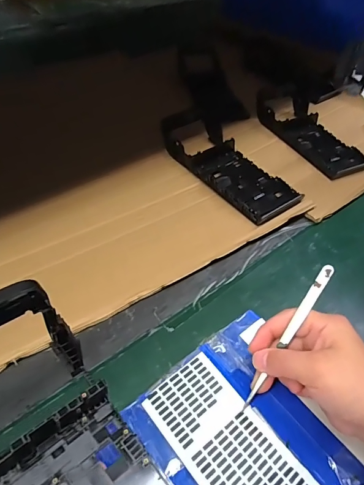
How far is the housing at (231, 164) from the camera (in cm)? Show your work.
Opposite edges: (169, 115), (279, 215)
Real size parallel to the image plane ~ 20.2 cm
Size in pixels = sqrt((279 - 169)**2 + (215 - 115)**2) = 149 px
Focal length ~ 350 px
Depth = focal length * real size / size in pixels = 350 * 20.2 / 149 = 47.4 cm
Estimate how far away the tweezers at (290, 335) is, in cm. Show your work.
Opposite edges: (331, 264), (240, 412)
Real size parallel to the image plane ~ 13.6 cm
Size in pixels = sqrt((331 - 240)**2 + (412 - 264)**2) = 174 px
Depth = focal length * real size / size in pixels = 350 * 13.6 / 174 = 27.4 cm
